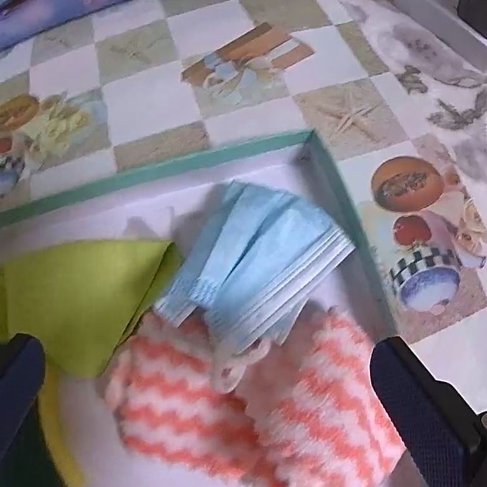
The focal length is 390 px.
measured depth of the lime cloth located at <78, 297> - 21.0 centimeters
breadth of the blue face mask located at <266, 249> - 6.3 centimeters
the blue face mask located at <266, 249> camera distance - 19.3 centimeters
